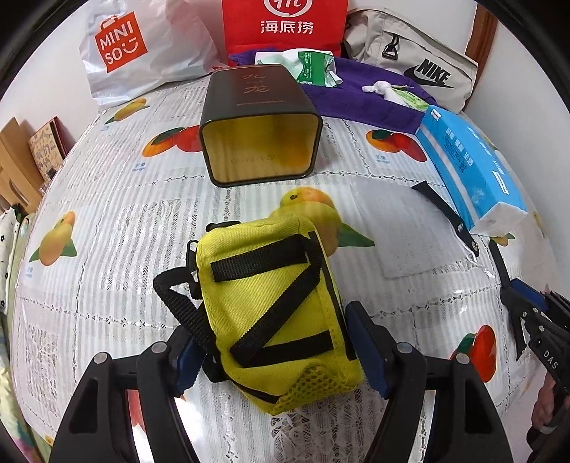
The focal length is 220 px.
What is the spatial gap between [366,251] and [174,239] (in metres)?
0.134

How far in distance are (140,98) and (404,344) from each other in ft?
1.523

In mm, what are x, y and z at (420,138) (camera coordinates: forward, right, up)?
(220, 183, 144)

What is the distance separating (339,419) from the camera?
93 mm

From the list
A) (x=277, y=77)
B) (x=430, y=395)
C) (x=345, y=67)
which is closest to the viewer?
(x=430, y=395)

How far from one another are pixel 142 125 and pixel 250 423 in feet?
1.083

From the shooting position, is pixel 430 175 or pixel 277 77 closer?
pixel 277 77

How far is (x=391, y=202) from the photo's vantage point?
0.547 feet

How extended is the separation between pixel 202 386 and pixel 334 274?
0.344ft

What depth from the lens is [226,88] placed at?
0.432ft

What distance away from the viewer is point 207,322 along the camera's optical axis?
0.092 m

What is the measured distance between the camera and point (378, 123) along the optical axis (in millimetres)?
221

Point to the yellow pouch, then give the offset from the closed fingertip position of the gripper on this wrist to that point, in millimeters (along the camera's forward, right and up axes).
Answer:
[274, 306], offset (-26, -3, 6)

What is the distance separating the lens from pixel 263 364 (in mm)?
96

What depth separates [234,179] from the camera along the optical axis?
0.529 feet

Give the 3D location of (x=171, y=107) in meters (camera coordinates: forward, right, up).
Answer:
(0.233, -0.154, 0.198)

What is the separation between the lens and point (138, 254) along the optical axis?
0.439ft

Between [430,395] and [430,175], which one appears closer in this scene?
[430,395]
